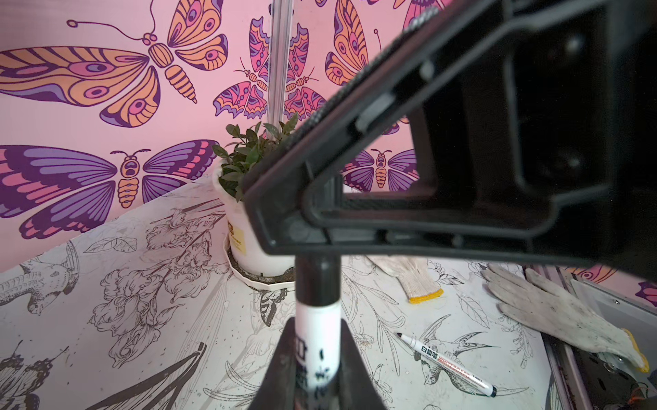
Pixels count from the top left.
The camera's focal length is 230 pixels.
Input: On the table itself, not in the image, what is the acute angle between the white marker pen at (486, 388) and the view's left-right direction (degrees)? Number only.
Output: 25
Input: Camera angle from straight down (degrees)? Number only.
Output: 54
